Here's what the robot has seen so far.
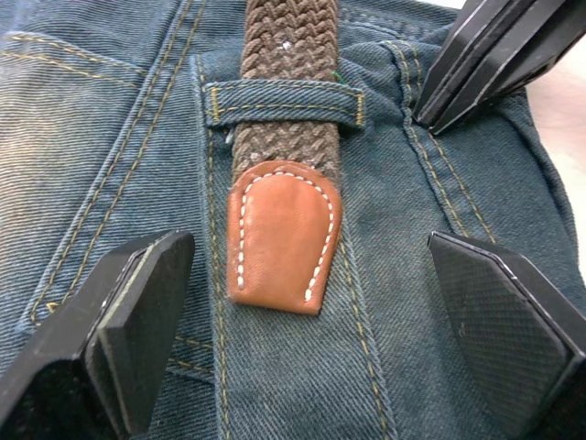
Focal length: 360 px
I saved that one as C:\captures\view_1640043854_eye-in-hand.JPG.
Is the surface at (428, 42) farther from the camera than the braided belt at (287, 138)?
Yes.
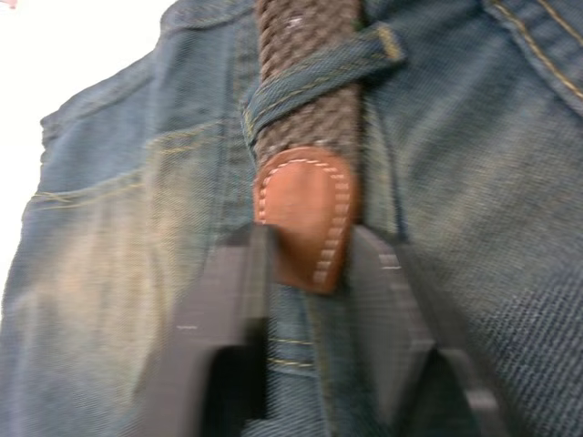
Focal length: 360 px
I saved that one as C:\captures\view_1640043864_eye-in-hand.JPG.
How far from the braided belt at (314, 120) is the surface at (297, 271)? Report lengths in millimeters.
43 millimeters.
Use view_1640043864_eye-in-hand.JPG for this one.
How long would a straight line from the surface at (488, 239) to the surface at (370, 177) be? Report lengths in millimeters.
34 millimeters.
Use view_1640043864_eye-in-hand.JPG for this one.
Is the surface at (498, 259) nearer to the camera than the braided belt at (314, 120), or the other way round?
The surface at (498, 259).
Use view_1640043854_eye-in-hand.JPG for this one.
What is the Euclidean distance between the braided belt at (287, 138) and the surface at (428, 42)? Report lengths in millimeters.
83 millimeters.
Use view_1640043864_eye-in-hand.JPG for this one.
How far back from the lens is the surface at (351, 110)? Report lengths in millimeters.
99 millimeters.
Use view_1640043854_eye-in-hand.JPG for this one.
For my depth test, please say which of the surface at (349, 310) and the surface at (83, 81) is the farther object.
The surface at (83, 81).
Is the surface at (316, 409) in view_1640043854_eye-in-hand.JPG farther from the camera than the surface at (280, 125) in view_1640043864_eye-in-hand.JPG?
No.
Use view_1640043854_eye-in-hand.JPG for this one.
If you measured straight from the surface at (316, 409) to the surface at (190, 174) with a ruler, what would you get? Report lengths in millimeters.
73 millimeters.
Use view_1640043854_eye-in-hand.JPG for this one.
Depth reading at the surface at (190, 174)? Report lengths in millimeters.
110 millimeters.
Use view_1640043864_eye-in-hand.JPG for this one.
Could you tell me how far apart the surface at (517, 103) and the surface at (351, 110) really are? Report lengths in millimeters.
42 millimeters.
